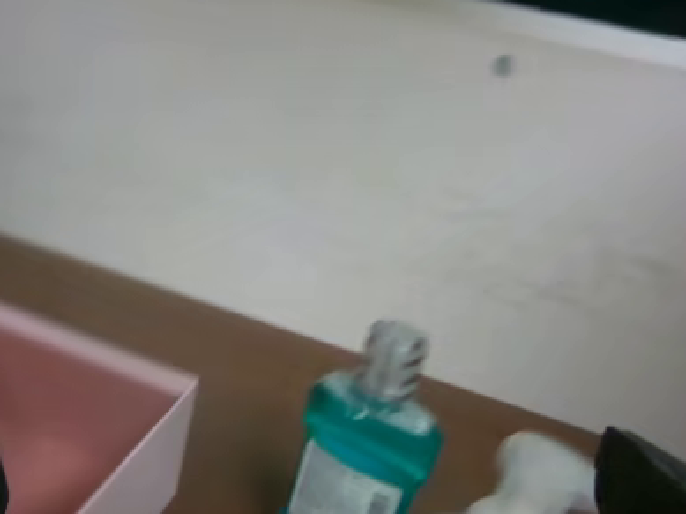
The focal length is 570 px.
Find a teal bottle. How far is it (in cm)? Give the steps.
Pixel: (374, 437)
Opposite edges: (306, 437), (429, 472)
Apparent size = sqrt((429 - 306)^2 + (472 - 437)^2) = 128 px
Actual size ≈ 6.8 cm
Distance from the camera = focal length * actual size / apparent size = 570 * 6.8 / 128 = 30.3 cm
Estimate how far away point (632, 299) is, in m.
0.56
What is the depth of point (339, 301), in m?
0.65
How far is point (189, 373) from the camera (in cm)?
54.0
